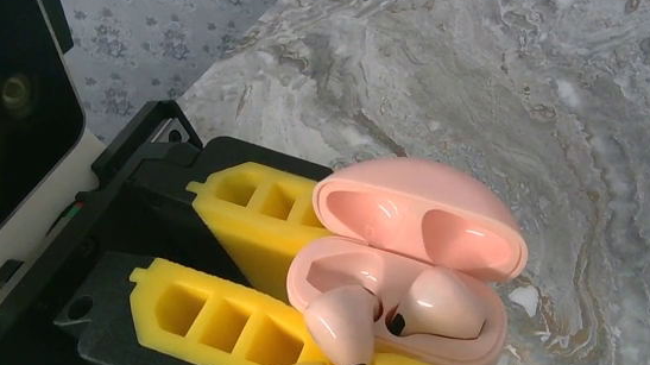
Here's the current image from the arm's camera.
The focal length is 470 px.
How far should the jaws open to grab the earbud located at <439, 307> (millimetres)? Just about 17 mm.
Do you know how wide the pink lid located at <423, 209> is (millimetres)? Roughly 22 mm.
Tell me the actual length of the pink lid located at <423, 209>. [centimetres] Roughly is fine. I'd guess 4 cm.
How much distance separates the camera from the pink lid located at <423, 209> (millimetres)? I'd say 99 mm.
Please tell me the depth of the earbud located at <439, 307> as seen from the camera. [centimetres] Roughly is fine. Estimated at 10 cm.
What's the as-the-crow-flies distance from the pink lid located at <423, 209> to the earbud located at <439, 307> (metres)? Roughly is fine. That's roughly 0.02 m.
